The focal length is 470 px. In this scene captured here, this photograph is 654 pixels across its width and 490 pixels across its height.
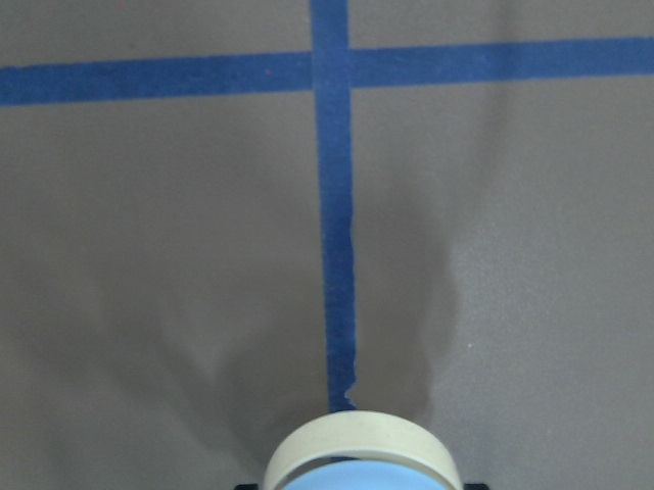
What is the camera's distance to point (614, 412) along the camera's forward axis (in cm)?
17.1

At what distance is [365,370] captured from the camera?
16.3cm

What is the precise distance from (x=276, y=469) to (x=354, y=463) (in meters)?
0.02

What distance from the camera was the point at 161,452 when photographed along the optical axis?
17.0 centimetres

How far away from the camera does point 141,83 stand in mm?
130

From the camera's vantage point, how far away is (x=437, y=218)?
0.471 feet

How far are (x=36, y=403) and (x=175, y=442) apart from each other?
0.05m

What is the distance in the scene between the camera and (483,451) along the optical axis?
17.5 centimetres

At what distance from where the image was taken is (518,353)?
161 millimetres

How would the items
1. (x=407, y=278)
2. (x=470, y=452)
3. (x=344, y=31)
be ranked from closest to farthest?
(x=344, y=31), (x=407, y=278), (x=470, y=452)

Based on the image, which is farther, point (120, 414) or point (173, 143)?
point (120, 414)

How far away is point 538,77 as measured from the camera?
132 mm

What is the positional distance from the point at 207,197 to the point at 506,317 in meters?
0.10

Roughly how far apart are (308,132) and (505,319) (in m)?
0.09

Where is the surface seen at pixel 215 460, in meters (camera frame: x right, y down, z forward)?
(-0.041, 0.078, 0.172)

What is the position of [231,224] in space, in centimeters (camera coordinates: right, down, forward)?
(-2.9, -0.7, 14.2)

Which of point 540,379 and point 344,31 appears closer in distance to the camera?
point 344,31

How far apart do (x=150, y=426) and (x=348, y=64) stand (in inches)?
5.36

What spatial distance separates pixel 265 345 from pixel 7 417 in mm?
94

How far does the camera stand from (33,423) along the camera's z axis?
0.536ft

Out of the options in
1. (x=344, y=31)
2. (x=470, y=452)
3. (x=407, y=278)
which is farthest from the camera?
(x=470, y=452)

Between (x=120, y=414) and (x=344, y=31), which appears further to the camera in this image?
(x=120, y=414)

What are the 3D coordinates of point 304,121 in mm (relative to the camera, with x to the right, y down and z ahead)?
(-6, -35, 133)
